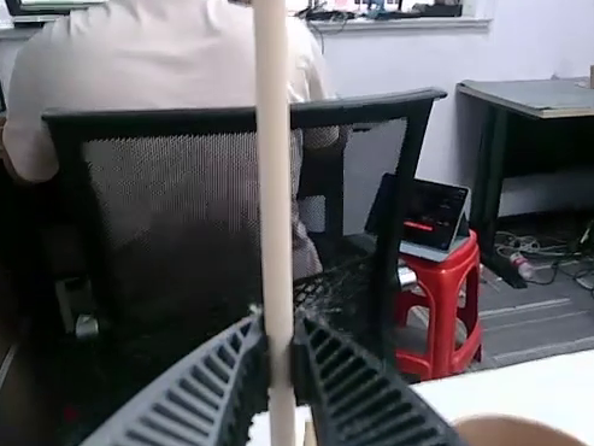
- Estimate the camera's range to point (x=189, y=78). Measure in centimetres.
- approximately 65.2 centimetres
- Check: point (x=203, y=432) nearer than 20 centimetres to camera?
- yes
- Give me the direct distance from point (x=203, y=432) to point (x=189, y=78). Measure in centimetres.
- approximately 60.9 centimetres
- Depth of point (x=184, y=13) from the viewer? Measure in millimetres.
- approximately 653 millimetres
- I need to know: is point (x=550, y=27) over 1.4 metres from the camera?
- yes
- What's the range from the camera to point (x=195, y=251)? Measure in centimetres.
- approximately 70.9 centimetres
